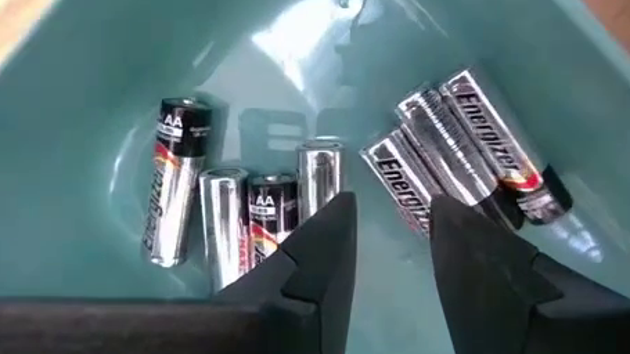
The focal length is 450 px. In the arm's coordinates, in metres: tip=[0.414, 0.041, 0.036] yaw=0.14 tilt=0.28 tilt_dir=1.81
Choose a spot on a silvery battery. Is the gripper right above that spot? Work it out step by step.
Silvery battery: pixel (320, 169)
Going straight down, the gripper lands at: (392, 205)
Offset right in the picture ~ -0.020 m
Offset up in the picture ~ 0.010 m
Picture right, in the arm's axes = (cos(yaw), sin(yaw)) = (cos(0.14), sin(0.14)) = (0.990, 0.140)
Picture up, in the arm's axes = (-sin(yaw), cos(yaw)) = (-0.140, 0.990)
Move = offset right * picture right + offset up * picture up = -0.020 * (0.990, 0.140) + 0.010 * (-0.140, 0.990) = (-0.021, 0.007) m
Goal = tip + move = (0.414, 0.041) + (-0.021, 0.007) = (0.393, 0.048) m
Length of the move = sqrt((-0.021)**2 + 0.007**2) = 0.022 m
Lined up (within 0.02 m)? 0.022 >= 0.02, so no
